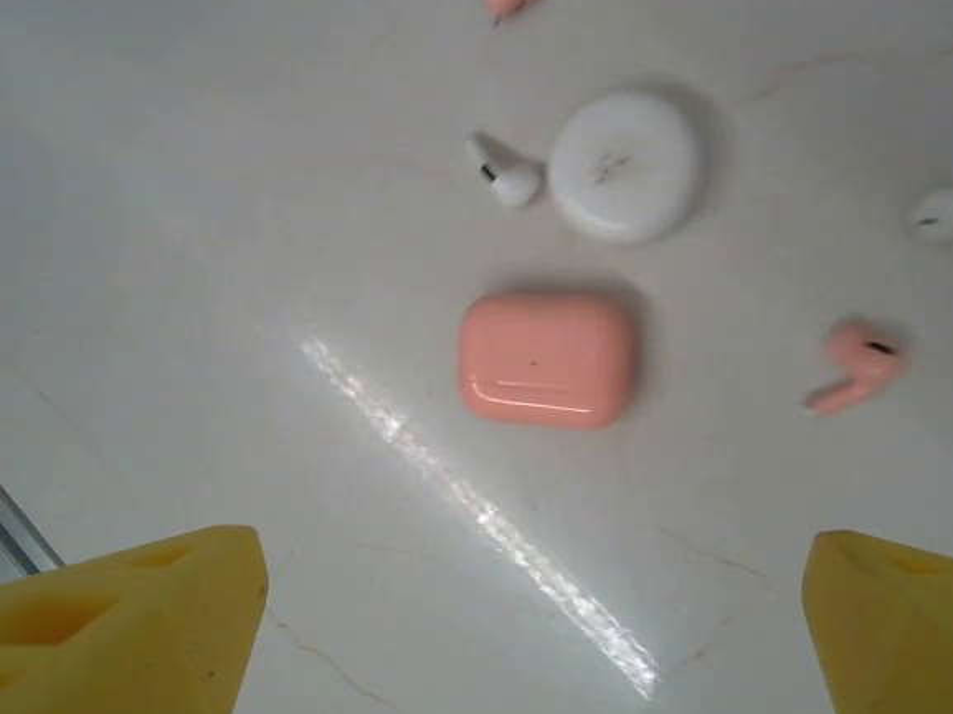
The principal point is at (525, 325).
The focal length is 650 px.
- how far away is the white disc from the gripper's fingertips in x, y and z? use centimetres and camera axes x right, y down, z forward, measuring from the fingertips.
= (2.9, -8.1, 10.6)
